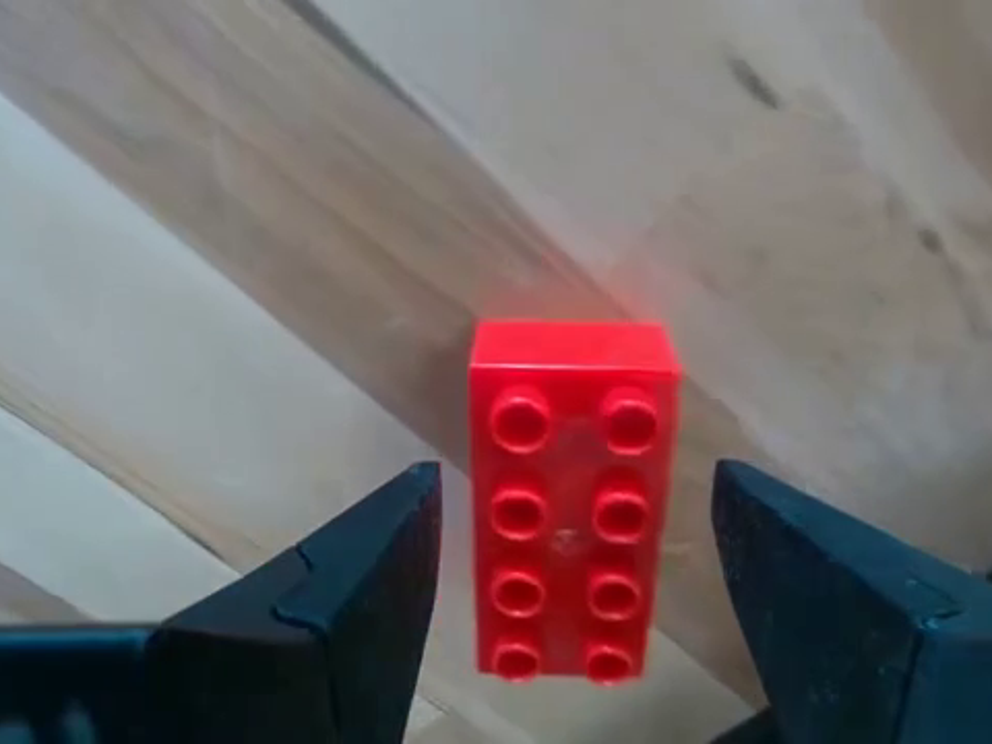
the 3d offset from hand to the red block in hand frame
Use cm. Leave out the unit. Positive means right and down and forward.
[-0.3, 0.5, -0.3]
